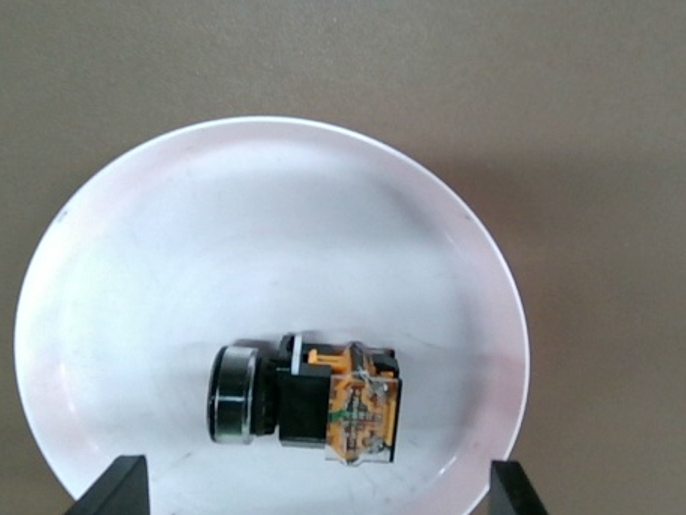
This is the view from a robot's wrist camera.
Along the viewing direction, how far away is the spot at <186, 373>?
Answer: 0.229 m
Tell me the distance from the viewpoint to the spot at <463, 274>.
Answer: 0.212 m
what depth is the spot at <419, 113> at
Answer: 0.205 m
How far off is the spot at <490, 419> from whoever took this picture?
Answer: 0.218 m
